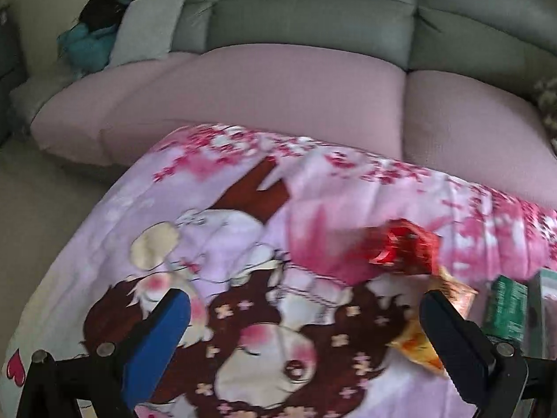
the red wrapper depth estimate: 24cm.
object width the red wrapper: 5cm.
